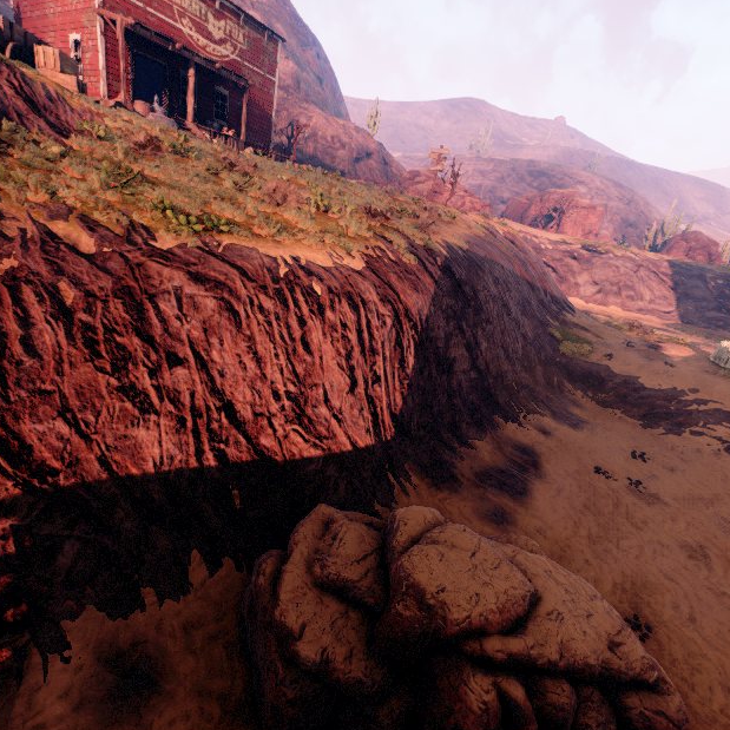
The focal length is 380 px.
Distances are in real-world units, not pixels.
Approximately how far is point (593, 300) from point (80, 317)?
3636 centimetres

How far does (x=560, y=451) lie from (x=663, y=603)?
16.7 ft

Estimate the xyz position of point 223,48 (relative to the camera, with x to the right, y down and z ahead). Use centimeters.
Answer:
(-749, -1668, 1989)

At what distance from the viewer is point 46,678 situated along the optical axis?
4252 mm

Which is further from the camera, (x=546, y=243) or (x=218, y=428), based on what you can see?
(x=546, y=243)

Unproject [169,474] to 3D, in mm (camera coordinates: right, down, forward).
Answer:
(-3127, 1750, 5990)

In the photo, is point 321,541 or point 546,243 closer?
point 321,541

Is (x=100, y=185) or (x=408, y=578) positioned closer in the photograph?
(x=408, y=578)

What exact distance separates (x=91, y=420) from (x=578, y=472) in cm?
1177

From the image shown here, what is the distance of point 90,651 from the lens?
4.57 metres

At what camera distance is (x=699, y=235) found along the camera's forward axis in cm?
4027

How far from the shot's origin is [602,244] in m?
36.7

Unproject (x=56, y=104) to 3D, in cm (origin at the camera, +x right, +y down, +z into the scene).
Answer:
(-845, -712, 1025)

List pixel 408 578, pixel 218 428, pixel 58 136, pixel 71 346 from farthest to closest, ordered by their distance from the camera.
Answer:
pixel 58 136, pixel 218 428, pixel 71 346, pixel 408 578

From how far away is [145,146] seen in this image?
34.7 feet

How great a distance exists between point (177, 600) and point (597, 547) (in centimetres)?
820

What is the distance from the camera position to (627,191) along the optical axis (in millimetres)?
64057

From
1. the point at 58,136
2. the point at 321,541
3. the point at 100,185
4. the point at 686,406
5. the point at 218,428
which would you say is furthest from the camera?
the point at 686,406

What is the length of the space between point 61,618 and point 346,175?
4156 cm

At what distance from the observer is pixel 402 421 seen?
958 cm

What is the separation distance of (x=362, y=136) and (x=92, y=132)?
37591 mm

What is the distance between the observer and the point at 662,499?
10.4 meters

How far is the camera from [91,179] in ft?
24.1
